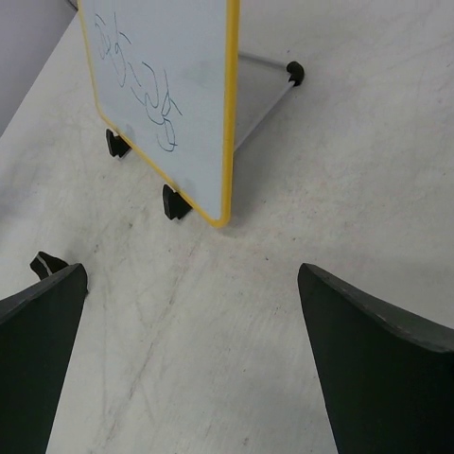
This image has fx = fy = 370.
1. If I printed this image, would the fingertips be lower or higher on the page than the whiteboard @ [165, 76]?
Lower.
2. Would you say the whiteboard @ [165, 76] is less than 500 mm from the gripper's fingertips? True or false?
True.
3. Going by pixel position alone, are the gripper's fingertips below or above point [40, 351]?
Above.
